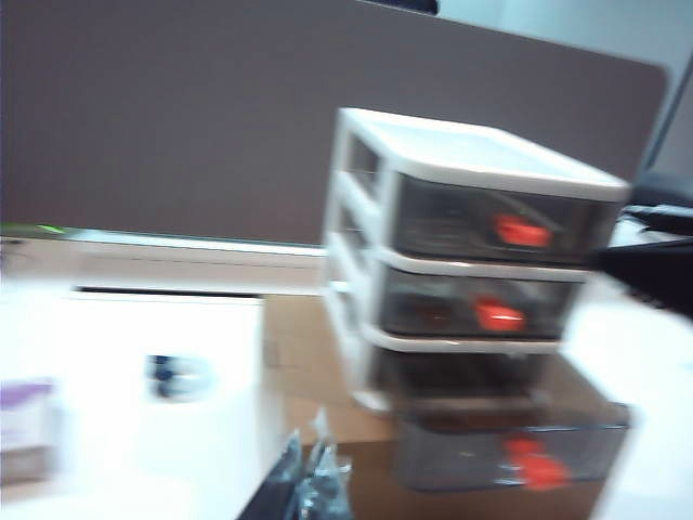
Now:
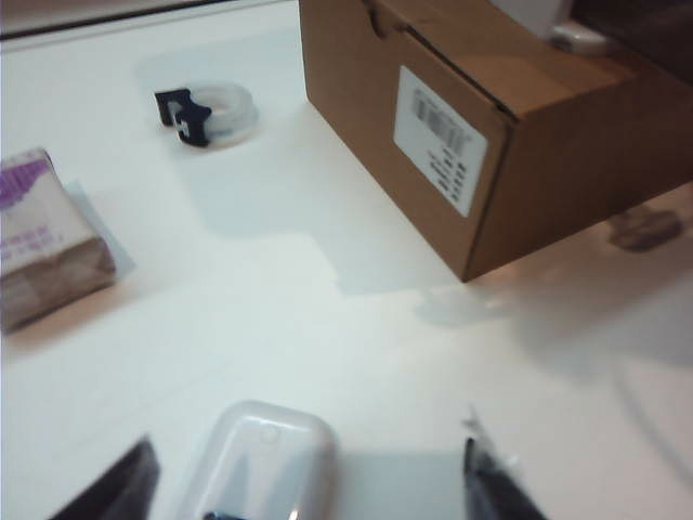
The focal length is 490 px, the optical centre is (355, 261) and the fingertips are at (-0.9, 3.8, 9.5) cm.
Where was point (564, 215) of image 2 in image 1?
out of view
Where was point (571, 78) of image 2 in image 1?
[344, 429]
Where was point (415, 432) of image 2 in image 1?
out of view
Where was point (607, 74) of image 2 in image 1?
[367, 433]
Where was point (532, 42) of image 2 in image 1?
[343, 397]
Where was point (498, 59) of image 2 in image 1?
[311, 403]
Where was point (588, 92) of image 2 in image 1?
[345, 442]
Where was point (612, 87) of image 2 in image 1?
[365, 442]
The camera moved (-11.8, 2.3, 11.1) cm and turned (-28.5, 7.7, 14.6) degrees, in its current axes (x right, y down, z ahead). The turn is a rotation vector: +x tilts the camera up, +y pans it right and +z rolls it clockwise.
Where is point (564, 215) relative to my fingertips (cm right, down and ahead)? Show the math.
Match in image 1: out of view, so can't triangulate
Estimated depth ~ 23.5 cm
Right of the camera = (x - centre x) * depth / focal length = (564 - 355) * 23.5 / 490 = 10.0 cm
Down from the camera = (y - centre y) * depth / focal length = (215 - 261) * 23.5 / 490 = -2.2 cm
Offset = (right, down, depth) - fingertips = (10.0, -2.2, 23.5) - (-0.9, 3.8, 9.5) = (10.9, -6.0, 14.0) cm
Is that point where the fingertips would close? no
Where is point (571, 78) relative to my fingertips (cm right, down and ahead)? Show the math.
Match in image 1: (344, 429)
Lens distortion: small
With the camera's turn undone = (344, 429) rotated by (28.5, -7.7, -14.6) degrees = (289, 187)
Parallax in x = 289 - 571 = -282 px
Pixels from centre = 289 - 355 = -66 px
Depth = (focal length * move right - pixels from centre * move ahead) / parallax = (490 * (-11.8) - (-66) * 11.1) / (-282) = (-5782 - (-732.6)) / (-282) = -5049.4 / (-282) = 17.9 cm
Right of the camera = (x - centre x) * depth / focal length = (571 - 355) * 17.9 / 490 = 7.9 cm
Down from the camera = (y - centre y) * depth / focal length = (78 - 261) * 17.9 / 490 = -6.7 cm
Offset = (right, down, depth) - fingertips = (7.9, -6.7, 17.9) - (-0.9, 3.8, 9.5) = (8.8, -10.5, 8.4) cm
Is that point where the fingertips would close? no
